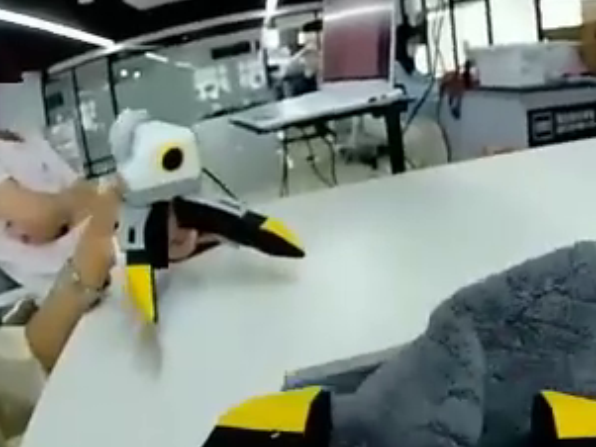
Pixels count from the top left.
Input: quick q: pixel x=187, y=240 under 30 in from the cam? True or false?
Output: True.
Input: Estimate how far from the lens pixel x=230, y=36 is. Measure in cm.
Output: 620.0 cm.
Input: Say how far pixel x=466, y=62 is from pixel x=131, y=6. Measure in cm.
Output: 506.6 cm.
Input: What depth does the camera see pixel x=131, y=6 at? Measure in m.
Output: 5.205 m.
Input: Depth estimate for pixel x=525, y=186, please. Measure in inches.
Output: 19.8 in.
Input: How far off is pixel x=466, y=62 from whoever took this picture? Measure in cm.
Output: 229.0 cm.
